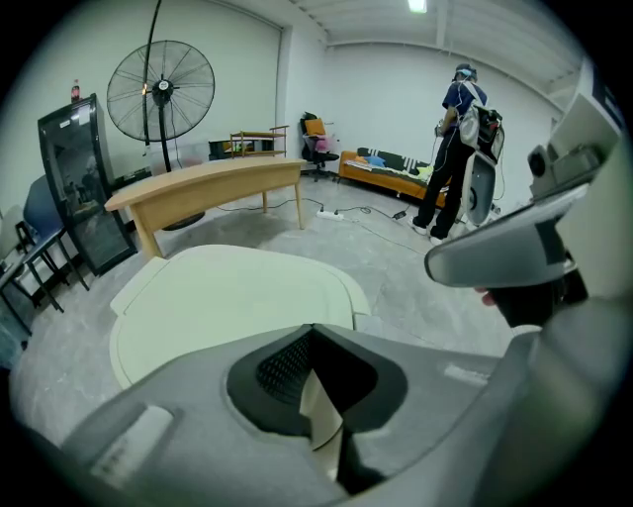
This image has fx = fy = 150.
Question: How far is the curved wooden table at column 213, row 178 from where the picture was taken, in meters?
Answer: 0.428 meters

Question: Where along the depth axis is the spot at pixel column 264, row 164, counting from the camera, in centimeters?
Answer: 55.6 centimeters

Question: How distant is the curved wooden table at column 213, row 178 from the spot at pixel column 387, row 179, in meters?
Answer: 2.119 meters

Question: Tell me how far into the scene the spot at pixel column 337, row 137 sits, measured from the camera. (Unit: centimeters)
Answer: 236.2 centimeters

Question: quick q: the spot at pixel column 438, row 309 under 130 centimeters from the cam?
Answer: Yes

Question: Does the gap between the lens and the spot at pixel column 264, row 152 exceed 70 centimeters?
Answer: Yes

